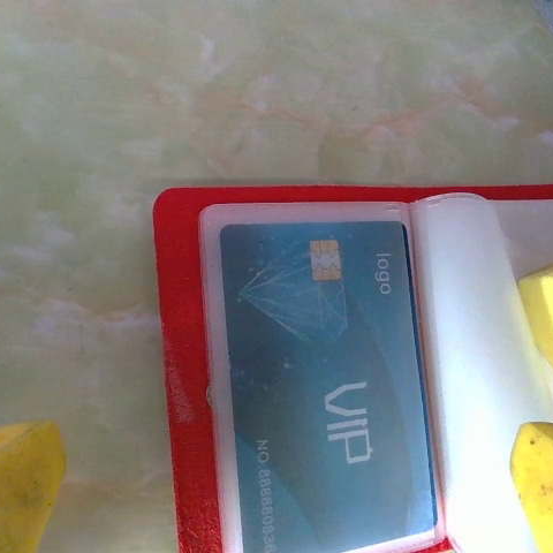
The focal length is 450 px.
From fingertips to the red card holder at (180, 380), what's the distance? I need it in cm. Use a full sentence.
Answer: The gap between the jaw tips and the red card holder at (180, 380) is about 3.3cm.
